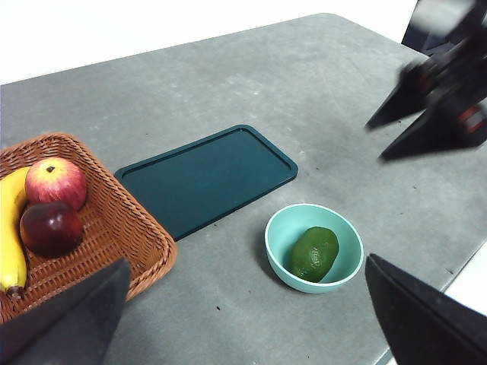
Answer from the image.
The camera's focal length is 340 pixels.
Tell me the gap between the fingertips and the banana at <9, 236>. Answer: around 381 mm
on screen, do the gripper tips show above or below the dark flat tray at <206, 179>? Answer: below
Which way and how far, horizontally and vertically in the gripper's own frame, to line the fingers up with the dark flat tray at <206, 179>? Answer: left 68 mm; down 114 mm
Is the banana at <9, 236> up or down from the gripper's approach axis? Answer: down
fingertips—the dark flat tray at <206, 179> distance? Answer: around 428 mm
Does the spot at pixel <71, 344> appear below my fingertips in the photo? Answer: yes
